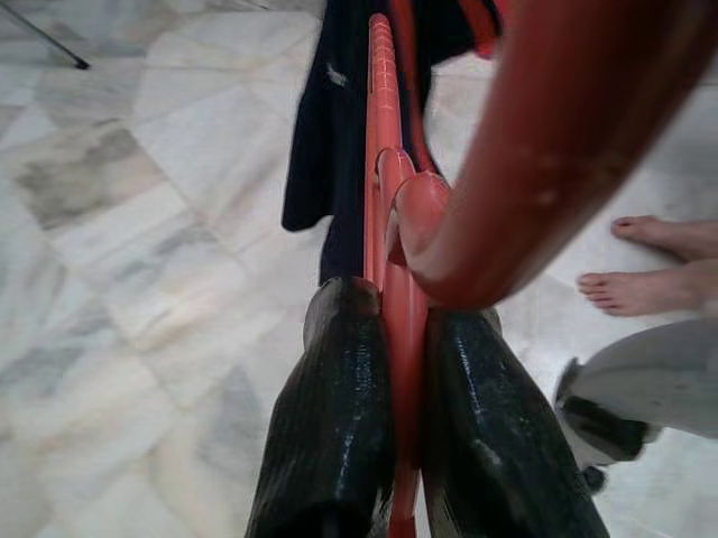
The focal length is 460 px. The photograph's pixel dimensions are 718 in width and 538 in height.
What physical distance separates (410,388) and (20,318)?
3.922ft

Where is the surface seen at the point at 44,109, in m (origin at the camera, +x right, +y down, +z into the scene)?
(-0.909, -0.451, 1.265)

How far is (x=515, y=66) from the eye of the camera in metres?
0.06

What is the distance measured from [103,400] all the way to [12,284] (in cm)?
38.7

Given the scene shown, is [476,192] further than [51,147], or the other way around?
[51,147]

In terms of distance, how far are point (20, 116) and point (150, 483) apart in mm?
1094

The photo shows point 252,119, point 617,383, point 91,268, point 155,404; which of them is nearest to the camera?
point 617,383

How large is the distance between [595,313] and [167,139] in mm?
1097

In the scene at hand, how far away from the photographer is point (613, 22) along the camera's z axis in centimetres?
5.4

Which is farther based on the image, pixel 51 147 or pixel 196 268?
pixel 51 147

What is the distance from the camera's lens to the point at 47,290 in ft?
3.31

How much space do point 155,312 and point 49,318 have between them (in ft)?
0.79

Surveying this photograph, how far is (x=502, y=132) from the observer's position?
7.1 cm

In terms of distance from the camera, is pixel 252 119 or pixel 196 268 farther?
pixel 252 119

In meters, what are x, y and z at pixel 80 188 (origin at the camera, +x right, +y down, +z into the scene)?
(-0.719, -0.202, 1.127)

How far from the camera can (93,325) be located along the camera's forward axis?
0.96 metres

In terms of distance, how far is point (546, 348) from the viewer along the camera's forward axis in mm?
876

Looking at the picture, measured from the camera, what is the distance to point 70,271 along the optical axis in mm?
1023

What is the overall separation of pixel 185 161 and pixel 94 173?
0.24 m

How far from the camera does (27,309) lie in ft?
3.26

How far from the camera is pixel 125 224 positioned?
106.7cm

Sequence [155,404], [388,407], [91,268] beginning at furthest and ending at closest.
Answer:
[91,268]
[155,404]
[388,407]

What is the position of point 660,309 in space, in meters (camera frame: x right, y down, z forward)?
(0.581, 0.081, 0.896)
